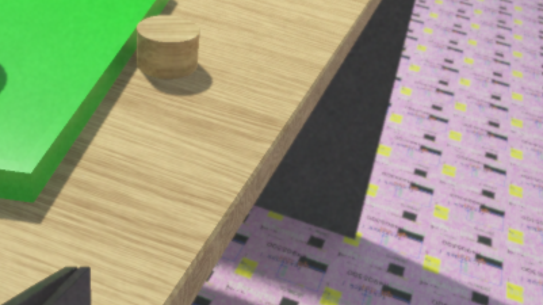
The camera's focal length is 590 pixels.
For the fingertips to be even with the cylinder @ (167, 46), the arm must advance 28.2 cm.
Relative to my fingers, the tray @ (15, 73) is on my left.
The left-right offset of the cylinder @ (167, 46) with respect to the end effector is 10.9 cm to the left.
Horizontally, pixel (234, 119) is offset from the gripper to the left.
